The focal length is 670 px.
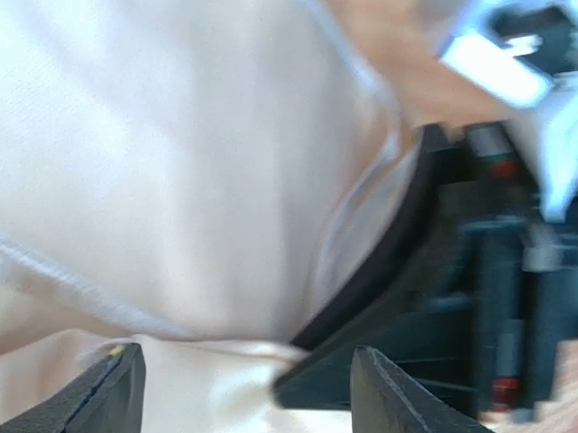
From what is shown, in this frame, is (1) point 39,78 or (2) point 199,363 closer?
(1) point 39,78

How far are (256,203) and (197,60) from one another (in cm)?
6.4

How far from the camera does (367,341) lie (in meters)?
0.240

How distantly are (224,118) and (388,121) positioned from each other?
0.110m

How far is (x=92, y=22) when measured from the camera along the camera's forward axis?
0.813 ft

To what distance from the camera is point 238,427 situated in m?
0.256

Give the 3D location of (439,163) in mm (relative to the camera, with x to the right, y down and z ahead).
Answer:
(53, -18, 244)

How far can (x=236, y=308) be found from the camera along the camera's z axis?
0.922 ft

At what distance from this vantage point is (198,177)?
274 millimetres

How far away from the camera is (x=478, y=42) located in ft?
0.614

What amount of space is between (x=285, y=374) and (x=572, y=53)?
0.505 ft

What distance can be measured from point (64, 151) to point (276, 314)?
116mm

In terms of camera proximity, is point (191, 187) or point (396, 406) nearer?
point (396, 406)

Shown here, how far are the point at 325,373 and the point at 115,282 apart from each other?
8.7 centimetres

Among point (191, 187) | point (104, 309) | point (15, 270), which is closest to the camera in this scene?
point (15, 270)

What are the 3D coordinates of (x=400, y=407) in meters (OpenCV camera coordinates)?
(0.017, 0.030, 0.104)

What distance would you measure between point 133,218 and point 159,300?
0.109 ft

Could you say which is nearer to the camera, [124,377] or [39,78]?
[124,377]

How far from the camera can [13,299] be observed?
0.217 m

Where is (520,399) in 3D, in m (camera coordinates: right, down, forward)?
(0.082, 0.066, 0.239)

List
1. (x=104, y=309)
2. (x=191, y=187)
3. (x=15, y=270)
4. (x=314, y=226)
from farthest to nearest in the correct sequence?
1. (x=314, y=226)
2. (x=191, y=187)
3. (x=104, y=309)
4. (x=15, y=270)

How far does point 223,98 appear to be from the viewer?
28.7cm

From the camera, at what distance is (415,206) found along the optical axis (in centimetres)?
25.1
